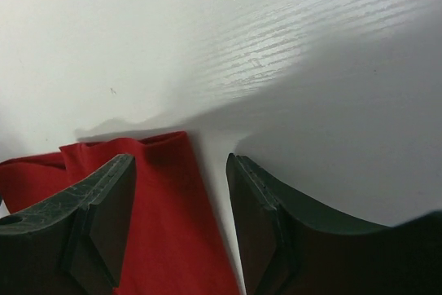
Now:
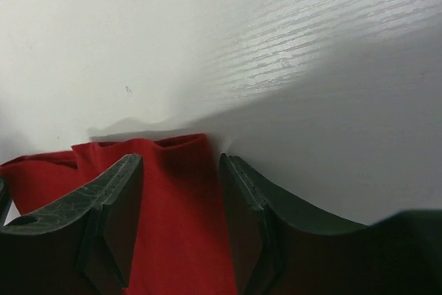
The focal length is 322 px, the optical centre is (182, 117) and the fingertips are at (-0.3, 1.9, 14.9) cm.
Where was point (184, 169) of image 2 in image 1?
[167, 165]
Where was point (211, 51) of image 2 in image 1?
[189, 53]
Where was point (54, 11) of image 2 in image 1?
[40, 16]
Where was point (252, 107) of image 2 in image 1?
[228, 105]
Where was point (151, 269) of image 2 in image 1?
[139, 265]
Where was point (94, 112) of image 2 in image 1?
[80, 114]
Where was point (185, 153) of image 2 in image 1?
[167, 150]
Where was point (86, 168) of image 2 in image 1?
[74, 168]
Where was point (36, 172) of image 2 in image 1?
[25, 174]
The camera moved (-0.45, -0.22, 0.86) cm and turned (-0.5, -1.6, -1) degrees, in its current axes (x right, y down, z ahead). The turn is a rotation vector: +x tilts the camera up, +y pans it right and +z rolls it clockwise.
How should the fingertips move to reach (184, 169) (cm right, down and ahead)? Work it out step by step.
In image 1: (167, 165)
Lens distortion: small
With the camera's turn undone = (167, 165) rotated by (0.5, 1.6, 1) degrees = (175, 162)
Shift in x = 175 - 184 = -9 px, too small to triangulate
Estimated depth ~ 15.4 cm
Right of the camera = (x - centre x) * depth / focal length = (184 - 182) * 15.4 / 322 = 0.1 cm
Down from the camera = (y - centre y) * depth / focal length = (169 - 117) * 15.4 / 322 = 2.5 cm
From the fingertips = (right, down, depth) - fingertips = (0.1, 2.5, 15.4) - (-0.3, 1.9, 14.9) = (0.4, 0.6, 0.5) cm
Would the fingertips close on that exact spot? yes
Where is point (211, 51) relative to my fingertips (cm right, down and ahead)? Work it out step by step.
In image 1: (189, 53)
Lens distortion: small
With the camera's turn undone = (189, 53) rotated by (0.5, 1.6, 1) degrees = (199, 50)
Shift in x = 199 - 211 = -12 px
Pixels from centre = 199 - 182 = 17 px
Depth = (focal length * move right - pixels from centre * move ahead) / shift = (322 * (-0.45) - 17 * 0.86) / (-12) = (-144.9 - 14.62) / (-12) = -159.52 / (-12) = 13.3 cm
Right of the camera = (x - centre x) * depth / focal length = (211 - 182) * 13.3 / 322 = 1.2 cm
Down from the camera = (y - centre y) * depth / focal length = (51 - 117) * 13.3 / 322 = -2.7 cm
From the fingertips = (right, down, depth) - fingertips = (1.2, -2.7, 13.3) - (-0.3, 1.9, 14.9) = (1.5, -4.6, -1.6) cm
Would the fingertips close on that exact spot? no
